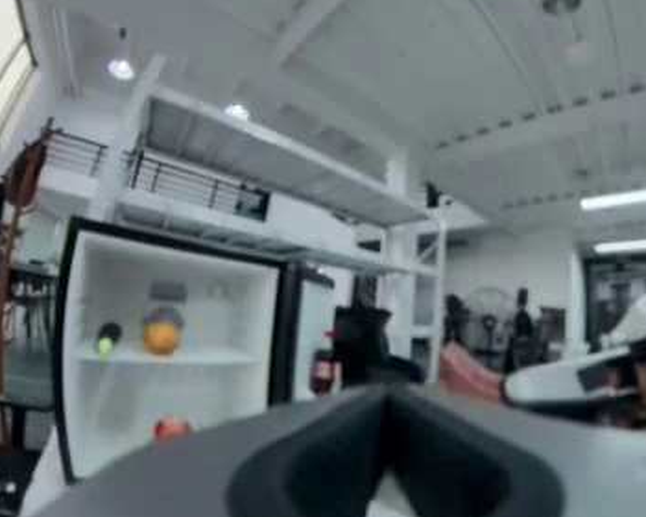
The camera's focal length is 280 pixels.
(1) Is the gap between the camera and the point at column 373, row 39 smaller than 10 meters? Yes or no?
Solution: yes
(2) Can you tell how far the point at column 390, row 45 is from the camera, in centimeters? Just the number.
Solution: 548.4
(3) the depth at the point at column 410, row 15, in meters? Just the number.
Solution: 4.565
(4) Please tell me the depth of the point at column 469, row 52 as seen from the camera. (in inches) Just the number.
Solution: 197.6
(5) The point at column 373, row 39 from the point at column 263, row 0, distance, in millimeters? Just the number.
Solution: 2658
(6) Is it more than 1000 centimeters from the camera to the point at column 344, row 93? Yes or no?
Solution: no
